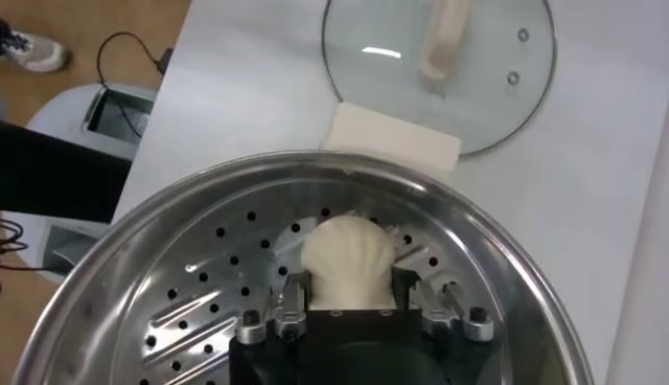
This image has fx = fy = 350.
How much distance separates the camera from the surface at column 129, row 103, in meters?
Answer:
roughly 0.956 m
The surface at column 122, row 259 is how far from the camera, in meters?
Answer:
roughly 0.202 m
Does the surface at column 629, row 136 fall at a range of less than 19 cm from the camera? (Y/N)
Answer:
N
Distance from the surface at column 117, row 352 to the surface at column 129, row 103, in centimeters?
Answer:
roughly 91.9 cm
